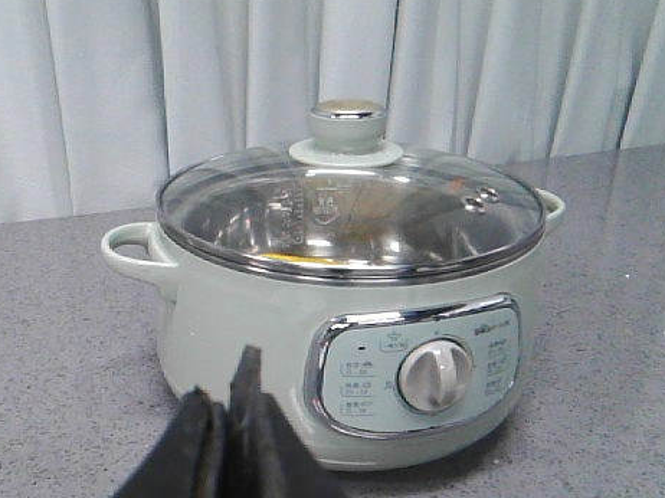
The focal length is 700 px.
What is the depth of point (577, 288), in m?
0.628
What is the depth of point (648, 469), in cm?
41.7
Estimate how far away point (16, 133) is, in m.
0.769
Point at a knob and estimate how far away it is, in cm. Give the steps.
Location: (433, 374)
Edges: (400, 393), (470, 358)
Size in the image = sqrt((470 - 400)^2 + (393 - 358)^2) = 78 px
Real size ≈ 4.1 cm
Distance from the camera = focal length * real size / size in the image = 700 * 4.1 / 78 = 36.8 cm
